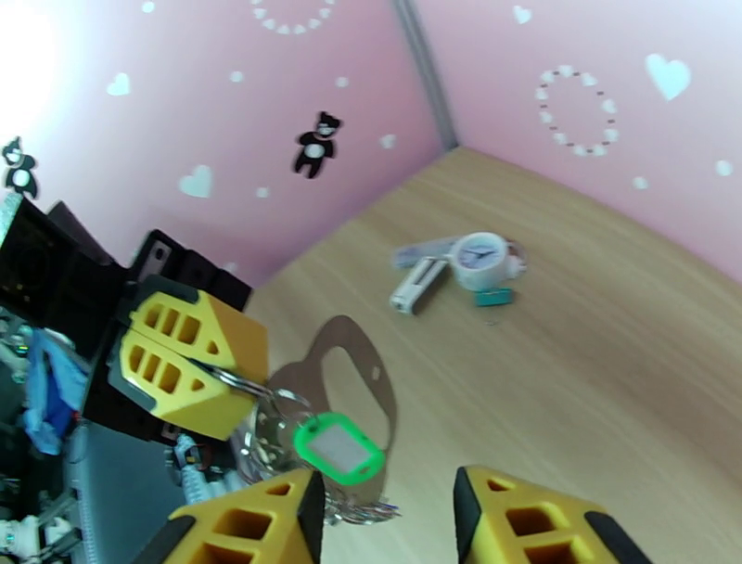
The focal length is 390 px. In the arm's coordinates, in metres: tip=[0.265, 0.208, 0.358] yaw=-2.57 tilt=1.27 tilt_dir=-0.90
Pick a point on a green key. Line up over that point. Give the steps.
Green key: pixel (339, 450)
Where the gripper would land: (489, 559)
Gap right in the picture ≈ -0.027 m
Gap up in the picture ≈ 0.022 m
Picture right, in the arm's axes = (cos(yaw), sin(yaw)) = (cos(-2.57), sin(-2.57)) = (-0.841, -0.541)
Picture up, in the arm's axes = (-sin(yaw), cos(yaw)) = (0.541, -0.841)
Move = gap right × picture right + gap up × picture up = -0.027 × (-0.841, -0.541) + 0.022 × (0.541, -0.841) = (0.035, -0.004) m
Goal = tip + move = (0.265, 0.208) + (0.035, -0.004) = (0.300, 0.204) m
Length of the move = √(0.035² + (-0.004)²) = 0.035 m
Lined up before moving (within 0.02 m)? 0.035 ≥ 0.02, so no
